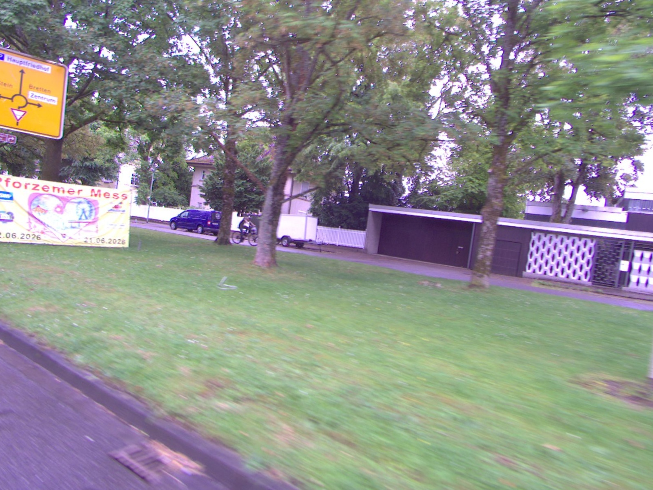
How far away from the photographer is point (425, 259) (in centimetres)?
2845

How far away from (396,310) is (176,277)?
4.77m

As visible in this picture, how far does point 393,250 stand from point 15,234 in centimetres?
2254

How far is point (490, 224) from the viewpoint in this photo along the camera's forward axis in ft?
37.9

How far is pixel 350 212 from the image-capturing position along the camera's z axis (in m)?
29.5

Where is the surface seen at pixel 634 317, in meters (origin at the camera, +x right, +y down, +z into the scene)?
(7.46, 1.68, 9.25)

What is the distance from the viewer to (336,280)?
1141 cm

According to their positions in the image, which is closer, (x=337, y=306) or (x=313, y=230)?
(x=337, y=306)

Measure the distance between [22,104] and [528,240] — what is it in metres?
23.8

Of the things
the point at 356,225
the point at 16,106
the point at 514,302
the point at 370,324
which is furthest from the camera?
the point at 356,225

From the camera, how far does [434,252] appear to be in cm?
2818

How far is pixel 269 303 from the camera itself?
7.17 metres

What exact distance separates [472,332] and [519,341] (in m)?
0.70

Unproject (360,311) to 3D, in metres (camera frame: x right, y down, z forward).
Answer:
(0.63, 1.15, 7.20)

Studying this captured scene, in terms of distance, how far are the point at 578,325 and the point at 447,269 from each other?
48.7 feet

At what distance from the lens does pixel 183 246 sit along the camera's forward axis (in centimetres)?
1563

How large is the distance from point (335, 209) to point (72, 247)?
63.5ft

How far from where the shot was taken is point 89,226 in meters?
12.8

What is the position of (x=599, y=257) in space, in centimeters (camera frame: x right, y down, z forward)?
(1518, 65, 2146)

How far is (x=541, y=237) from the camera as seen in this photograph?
28.2 meters

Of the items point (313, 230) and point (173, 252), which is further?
point (313, 230)

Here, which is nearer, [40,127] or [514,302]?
[514,302]

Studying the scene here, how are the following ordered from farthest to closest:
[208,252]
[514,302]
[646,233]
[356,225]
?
[356,225], [646,233], [208,252], [514,302]
